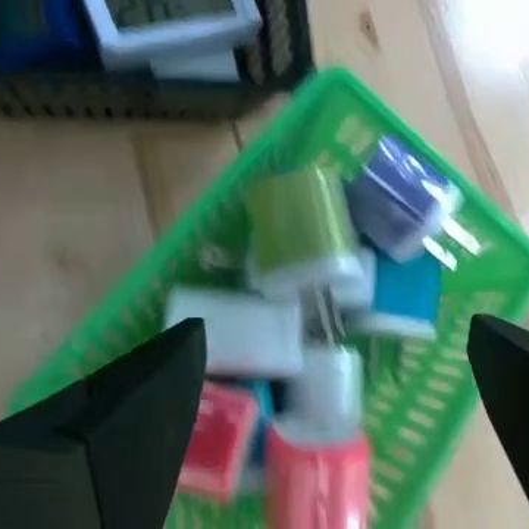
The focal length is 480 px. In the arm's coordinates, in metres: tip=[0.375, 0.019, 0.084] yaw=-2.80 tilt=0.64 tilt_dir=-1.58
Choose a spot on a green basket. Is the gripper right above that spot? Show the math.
Green basket: at (334, 119)
Spot straight below the gripper: (296, 354)
Gap right in the image ≈ 0.012 m
Gap up in the image ≈ 0.086 m
Image right, in the arm's axes = (cos(yaw), sin(yaw)) = (cos(-2.80), sin(-2.80)) = (-0.942, -0.335)
Image up, in the arm's axes = (-sin(yaw), cos(yaw)) = (0.335, -0.942)
Move = gap right * image right + gap up * image up = 0.012 * (-0.942, -0.335) + 0.086 * (0.335, -0.942) = (0.018, -0.085) m
New position = tip + move = (0.375, 0.019) + (0.018, -0.085) = (0.393, -0.066) m
Distance to move = sqrt(0.018^2 + (-0.085)^2) = 0.087 m
Lined up (within 0.02 m)? 0.087 >= 0.02, so no
